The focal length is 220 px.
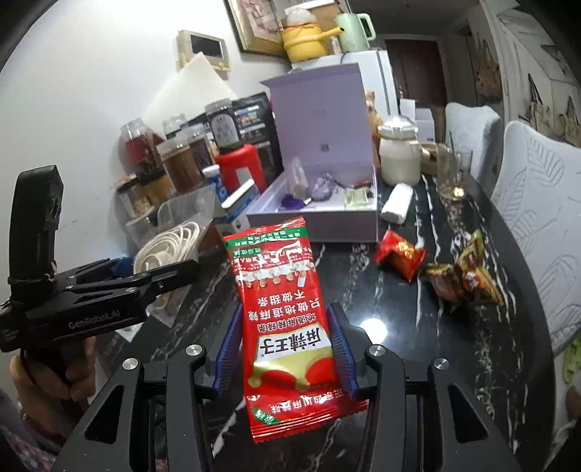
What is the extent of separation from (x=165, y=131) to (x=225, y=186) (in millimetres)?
201

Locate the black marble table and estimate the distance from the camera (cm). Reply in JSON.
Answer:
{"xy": [392, 291], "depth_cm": 25.5}

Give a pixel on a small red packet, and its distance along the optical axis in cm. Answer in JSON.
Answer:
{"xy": [399, 256], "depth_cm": 26.2}

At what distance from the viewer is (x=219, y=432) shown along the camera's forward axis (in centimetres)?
15.9

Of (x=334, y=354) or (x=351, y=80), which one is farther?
(x=351, y=80)

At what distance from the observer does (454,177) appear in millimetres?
344

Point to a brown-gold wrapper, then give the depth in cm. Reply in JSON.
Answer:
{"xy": [464, 277], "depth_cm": 17.1}

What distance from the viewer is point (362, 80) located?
82.9 centimetres

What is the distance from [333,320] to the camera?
104 mm

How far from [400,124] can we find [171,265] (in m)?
0.48

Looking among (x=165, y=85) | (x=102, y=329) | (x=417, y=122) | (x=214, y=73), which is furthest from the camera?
(x=417, y=122)

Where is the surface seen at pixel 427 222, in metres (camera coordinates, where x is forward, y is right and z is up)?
(0.343, 0.256, 0.047)

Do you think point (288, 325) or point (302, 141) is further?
point (302, 141)

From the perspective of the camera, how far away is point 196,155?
378mm

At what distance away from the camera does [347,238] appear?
1.146ft

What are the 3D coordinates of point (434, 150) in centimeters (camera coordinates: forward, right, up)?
(43.6, 37.5, 24.7)

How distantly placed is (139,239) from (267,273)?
1.410ft

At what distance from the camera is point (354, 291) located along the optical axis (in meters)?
0.27

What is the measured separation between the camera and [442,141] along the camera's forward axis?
30.18 inches

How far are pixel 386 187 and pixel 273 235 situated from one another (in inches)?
16.71

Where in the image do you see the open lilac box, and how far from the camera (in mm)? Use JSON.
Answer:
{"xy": [319, 222], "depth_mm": 347}

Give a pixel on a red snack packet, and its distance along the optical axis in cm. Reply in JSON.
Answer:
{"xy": [285, 316], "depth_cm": 11.0}
